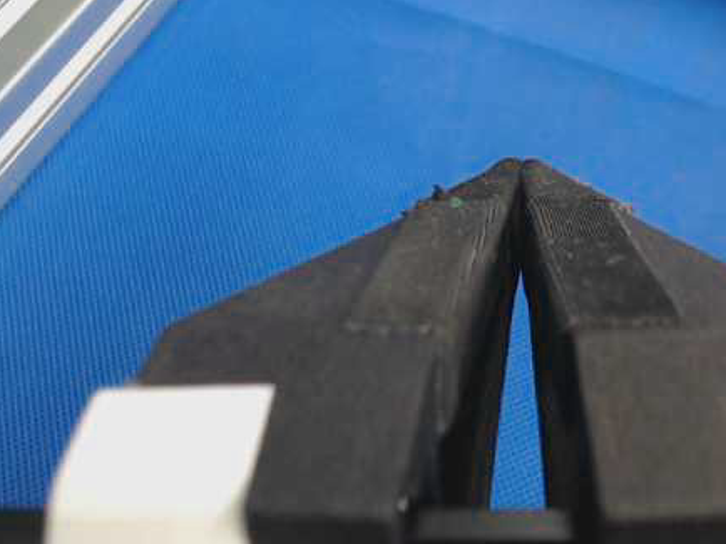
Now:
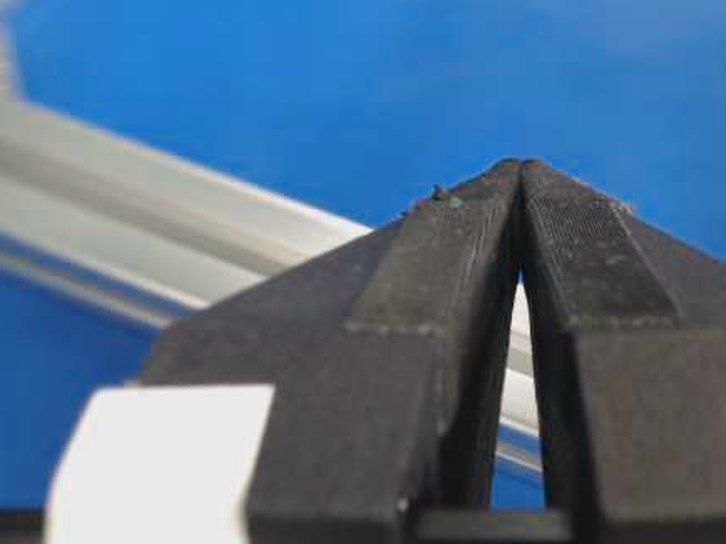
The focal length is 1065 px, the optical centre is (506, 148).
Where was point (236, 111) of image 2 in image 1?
out of view
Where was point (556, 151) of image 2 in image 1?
out of view
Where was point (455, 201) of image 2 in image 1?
on the gripper
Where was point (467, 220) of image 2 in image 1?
on the gripper
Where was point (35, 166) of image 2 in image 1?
out of view
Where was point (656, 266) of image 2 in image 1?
on the gripper
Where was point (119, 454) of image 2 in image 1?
on the gripper
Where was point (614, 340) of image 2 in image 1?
on the gripper
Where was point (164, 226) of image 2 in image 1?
out of view
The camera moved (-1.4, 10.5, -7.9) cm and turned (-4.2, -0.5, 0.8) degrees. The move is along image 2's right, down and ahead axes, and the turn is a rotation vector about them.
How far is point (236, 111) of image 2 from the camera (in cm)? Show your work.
Same point in image 1: out of view, so can't triangulate
Estimated depth ~ 26.9 cm
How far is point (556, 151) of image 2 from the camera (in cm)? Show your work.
Same point in image 1: out of view, so can't triangulate
Estimated depth ~ 26.9 cm
